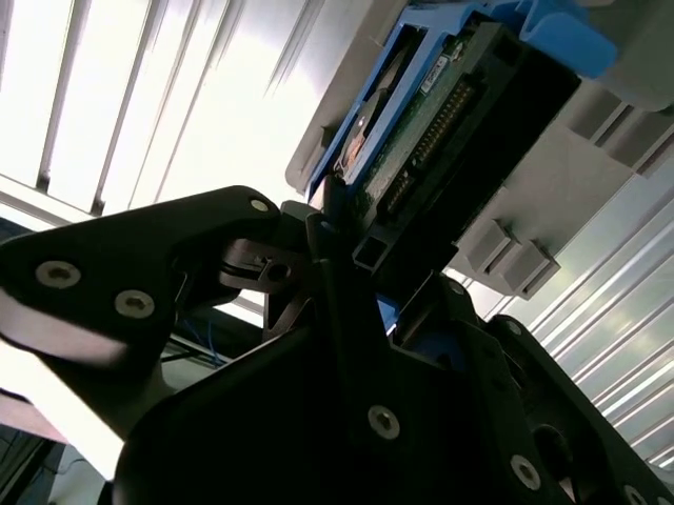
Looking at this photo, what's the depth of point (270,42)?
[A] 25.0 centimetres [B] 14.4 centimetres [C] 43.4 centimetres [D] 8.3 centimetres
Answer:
A
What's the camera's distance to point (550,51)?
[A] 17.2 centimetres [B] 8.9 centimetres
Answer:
B
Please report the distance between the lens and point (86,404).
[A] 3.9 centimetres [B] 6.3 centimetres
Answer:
B
